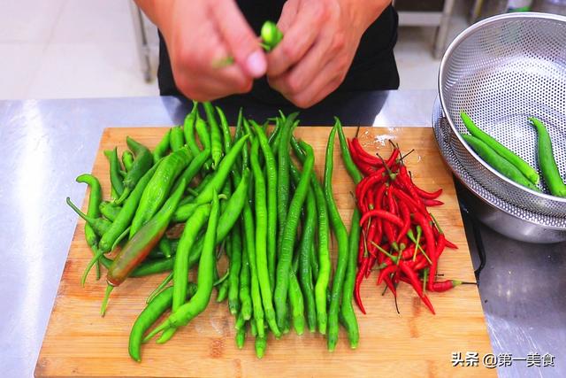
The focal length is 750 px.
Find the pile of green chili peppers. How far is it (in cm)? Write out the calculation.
Position in the image: (226, 224)
Edge pixels: (78, 179), (354, 266)
Apparent span = √((354 − 78)² + (266 − 179)²) = 289 px
Actual span ≈ 33.4 cm
Depth = focal length × actual span ÷ apparent span = 750 × 33.4 ÷ 289 = 86.7 cm
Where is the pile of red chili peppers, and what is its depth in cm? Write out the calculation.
Position in the image: (396, 227)
Edge pixels: (355, 138), (432, 312)
Apparent span = √((432 − 355)² + (312 − 138)²) = 190 px
Actual span ≈ 22.0 cm
Depth = focal length × actual span ÷ apparent span = 750 × 22.0 ÷ 190 = 86.8 cm
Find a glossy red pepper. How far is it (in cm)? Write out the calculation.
Position in the image: (382, 216)
Edge pixels: (363, 215), (402, 221)
Apparent span = √((402 − 363)² + (221 − 215)²) = 39 px
Actual span ≈ 4.7 cm
Depth = focal length × actual span ÷ apparent span = 750 × 4.7 ÷ 39 = 90.4 cm
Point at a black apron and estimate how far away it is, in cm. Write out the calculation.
Position in the image: (355, 80)
Edge pixels: (159, 62), (393, 55)
Apparent span = √((393 − 159)² + (62 − 55)²) = 234 px
Actual span ≈ 33.3 cm
Depth = focal length × actual span ÷ apparent span = 750 × 33.3 ÷ 234 = 106.7 cm
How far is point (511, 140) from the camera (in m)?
0.953
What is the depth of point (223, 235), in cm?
86.0
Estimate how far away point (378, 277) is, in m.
0.865
